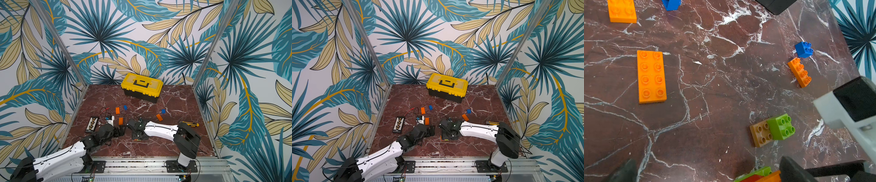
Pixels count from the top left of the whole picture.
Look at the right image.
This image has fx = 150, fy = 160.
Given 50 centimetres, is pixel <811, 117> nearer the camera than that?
Yes.
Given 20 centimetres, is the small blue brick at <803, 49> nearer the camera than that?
No.
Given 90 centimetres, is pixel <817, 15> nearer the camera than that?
Yes.
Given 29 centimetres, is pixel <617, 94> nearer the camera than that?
Yes.
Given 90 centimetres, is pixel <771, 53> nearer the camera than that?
Yes.
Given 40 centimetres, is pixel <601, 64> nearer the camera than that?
Yes.
